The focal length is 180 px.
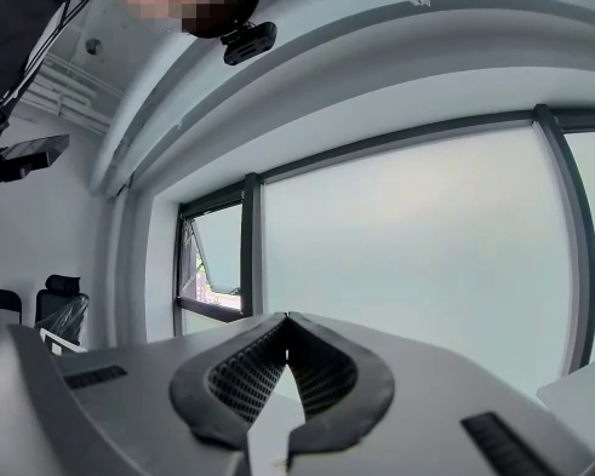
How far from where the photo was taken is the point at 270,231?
1066 millimetres

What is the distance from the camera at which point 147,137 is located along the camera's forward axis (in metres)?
0.795

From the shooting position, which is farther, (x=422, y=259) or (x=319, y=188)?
(x=319, y=188)

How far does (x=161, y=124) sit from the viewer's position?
2.376ft

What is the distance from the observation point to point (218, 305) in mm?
1104

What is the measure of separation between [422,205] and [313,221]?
52.2 centimetres

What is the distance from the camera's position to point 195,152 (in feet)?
3.189

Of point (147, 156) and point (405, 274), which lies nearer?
point (405, 274)

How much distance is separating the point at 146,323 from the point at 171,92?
1.587 m

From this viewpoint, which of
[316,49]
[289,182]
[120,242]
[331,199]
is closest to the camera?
[316,49]

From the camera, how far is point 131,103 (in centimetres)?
54.9

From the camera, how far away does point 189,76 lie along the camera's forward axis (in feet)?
1.736

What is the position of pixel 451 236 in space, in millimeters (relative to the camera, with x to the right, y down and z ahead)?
(640, 9, 647)

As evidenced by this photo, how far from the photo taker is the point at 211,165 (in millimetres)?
906

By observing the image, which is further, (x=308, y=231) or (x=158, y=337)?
(x=158, y=337)

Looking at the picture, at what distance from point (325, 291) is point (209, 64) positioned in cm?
112.0

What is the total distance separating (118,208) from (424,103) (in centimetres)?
248.0

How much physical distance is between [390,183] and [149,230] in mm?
1685

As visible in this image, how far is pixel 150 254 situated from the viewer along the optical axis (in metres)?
1.211

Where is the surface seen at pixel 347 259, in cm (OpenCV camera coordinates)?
(23.3, 10.4, 85.1)

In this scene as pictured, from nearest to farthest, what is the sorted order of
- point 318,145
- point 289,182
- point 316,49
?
point 316,49 < point 318,145 < point 289,182

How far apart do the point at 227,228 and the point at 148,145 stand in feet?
2.596

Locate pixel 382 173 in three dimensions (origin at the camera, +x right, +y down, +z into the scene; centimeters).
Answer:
(40.7, -29.8, 79.9)
